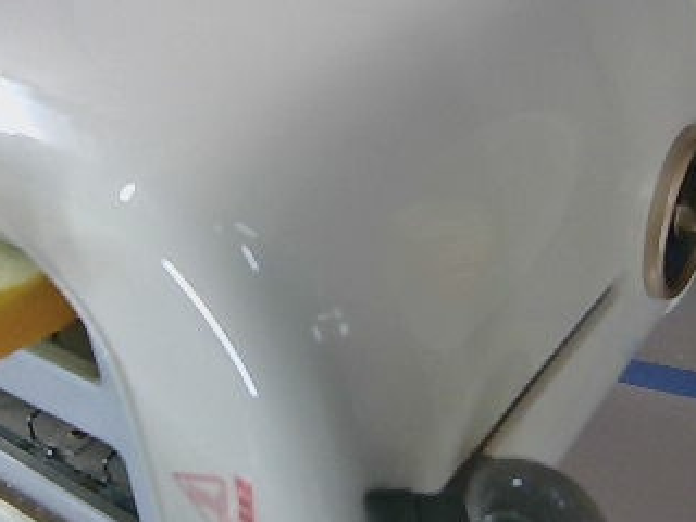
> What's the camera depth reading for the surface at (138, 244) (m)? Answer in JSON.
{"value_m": 0.15}
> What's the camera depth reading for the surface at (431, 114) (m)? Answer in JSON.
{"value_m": 0.17}
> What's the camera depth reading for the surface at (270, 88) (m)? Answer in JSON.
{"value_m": 0.16}
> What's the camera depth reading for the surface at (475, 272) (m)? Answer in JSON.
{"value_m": 0.18}
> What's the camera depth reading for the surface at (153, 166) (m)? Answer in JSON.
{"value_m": 0.15}
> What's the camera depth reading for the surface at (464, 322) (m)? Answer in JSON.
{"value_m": 0.17}
